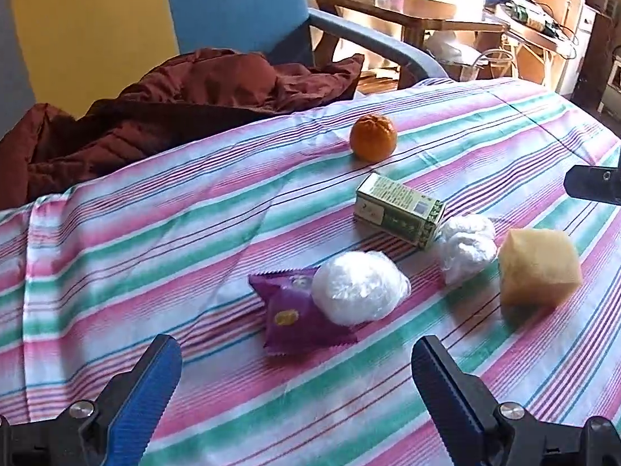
Getting the green box located at (389, 205) to the yellow sponge located at (537, 261) means moving it which way on screen, right or left?
Right
Which side of the purple snack packet located at (298, 327) is the yellow sponge located at (537, 261) on in the image, left or right?
Right
Is the green box located at (389, 205) wider than a width of 6.4 cm? Answer yes or no.
No
